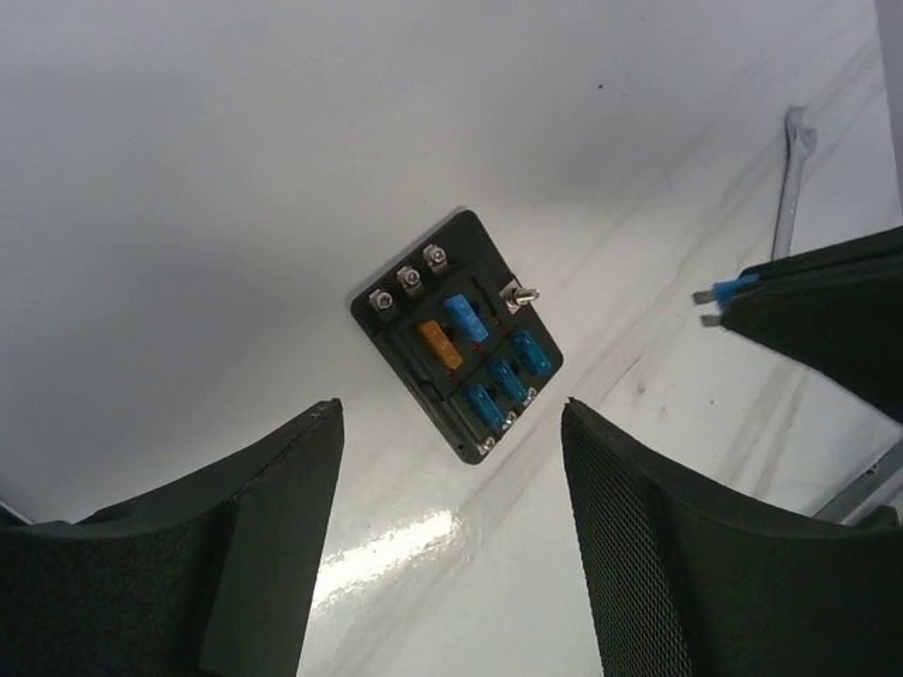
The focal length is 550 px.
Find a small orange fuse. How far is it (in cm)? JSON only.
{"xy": [431, 332], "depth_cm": 19.4}
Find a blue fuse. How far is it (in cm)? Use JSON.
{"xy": [459, 309], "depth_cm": 20.0}
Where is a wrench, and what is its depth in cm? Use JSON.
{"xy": [800, 137], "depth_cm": 39.4}
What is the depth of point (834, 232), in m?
0.430
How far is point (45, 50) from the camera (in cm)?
15.8
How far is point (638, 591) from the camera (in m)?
0.088
